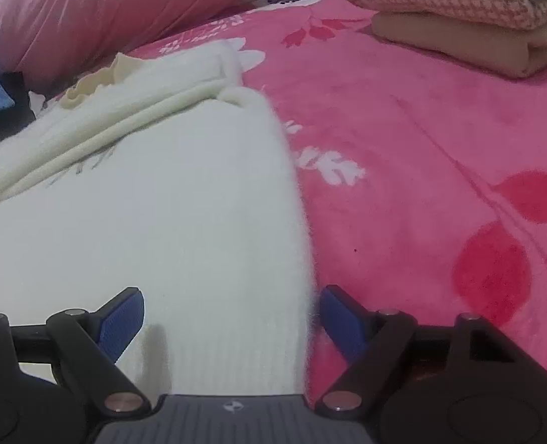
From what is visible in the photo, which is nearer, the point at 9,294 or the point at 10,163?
the point at 9,294

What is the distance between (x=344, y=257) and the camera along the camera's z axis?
6.60 inches

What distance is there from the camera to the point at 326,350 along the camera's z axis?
131 millimetres

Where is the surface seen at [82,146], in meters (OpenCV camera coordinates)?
(-0.198, -0.078, 0.349)

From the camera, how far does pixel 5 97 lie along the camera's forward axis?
571 mm

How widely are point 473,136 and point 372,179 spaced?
8.2 cm

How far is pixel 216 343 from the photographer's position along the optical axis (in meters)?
0.138

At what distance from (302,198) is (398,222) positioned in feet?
0.172

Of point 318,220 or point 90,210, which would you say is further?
point 90,210

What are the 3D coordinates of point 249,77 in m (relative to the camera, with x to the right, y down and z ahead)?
(-0.025, -0.165, 0.408)

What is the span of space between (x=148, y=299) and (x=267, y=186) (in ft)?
0.285

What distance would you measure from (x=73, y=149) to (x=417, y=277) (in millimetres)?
350

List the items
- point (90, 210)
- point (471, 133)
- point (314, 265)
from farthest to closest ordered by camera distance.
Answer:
point (90, 210)
point (471, 133)
point (314, 265)

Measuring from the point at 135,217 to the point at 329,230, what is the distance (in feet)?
0.406

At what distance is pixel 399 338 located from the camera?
8.1 centimetres

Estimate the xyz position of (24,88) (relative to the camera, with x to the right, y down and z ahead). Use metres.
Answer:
(-0.510, -0.275, 0.616)

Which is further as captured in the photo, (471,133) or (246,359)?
(471,133)

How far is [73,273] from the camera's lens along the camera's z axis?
0.668 ft

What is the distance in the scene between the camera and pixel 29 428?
0.141 feet

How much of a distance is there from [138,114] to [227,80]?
0.323ft

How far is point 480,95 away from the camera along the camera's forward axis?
255 mm

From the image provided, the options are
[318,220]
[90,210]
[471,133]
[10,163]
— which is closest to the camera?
[318,220]

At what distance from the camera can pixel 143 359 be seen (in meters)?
0.142
